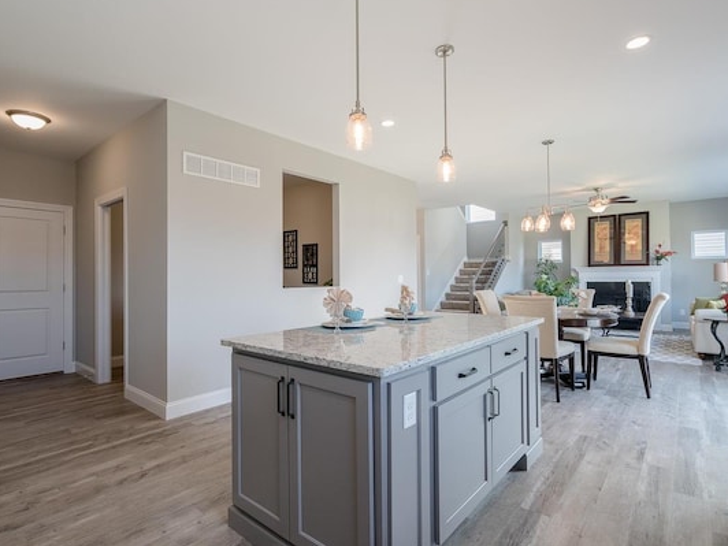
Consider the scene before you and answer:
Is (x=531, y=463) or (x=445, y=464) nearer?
(x=445, y=464)

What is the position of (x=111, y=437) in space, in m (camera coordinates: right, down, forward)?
(-1.90, 1.24, 3.14)

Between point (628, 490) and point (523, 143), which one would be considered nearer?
point (628, 490)

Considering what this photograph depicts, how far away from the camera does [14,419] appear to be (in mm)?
3552

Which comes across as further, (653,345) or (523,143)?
(653,345)

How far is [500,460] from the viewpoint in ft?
7.23

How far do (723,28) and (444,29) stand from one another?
1682 mm

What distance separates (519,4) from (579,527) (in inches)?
107

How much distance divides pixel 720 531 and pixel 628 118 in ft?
11.3

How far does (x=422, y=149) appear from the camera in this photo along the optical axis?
487 centimetres

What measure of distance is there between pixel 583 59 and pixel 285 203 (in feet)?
15.5

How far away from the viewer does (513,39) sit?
8.54 ft

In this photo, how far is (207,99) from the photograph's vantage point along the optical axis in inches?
138

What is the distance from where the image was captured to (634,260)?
8702 mm

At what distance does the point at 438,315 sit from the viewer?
2978mm

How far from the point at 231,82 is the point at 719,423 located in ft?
15.3

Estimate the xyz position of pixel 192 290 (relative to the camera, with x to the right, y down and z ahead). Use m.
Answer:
(-1.50, 0.15, 3.62)

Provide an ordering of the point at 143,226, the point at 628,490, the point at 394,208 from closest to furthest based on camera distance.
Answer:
the point at 628,490
the point at 143,226
the point at 394,208

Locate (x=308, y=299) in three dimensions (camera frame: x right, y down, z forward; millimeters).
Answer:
(-628, 294, 4705)

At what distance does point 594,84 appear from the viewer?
321cm

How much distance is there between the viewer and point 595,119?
394 cm

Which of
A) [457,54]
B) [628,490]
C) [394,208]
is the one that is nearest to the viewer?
[628,490]

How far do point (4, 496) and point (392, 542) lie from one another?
7.52ft
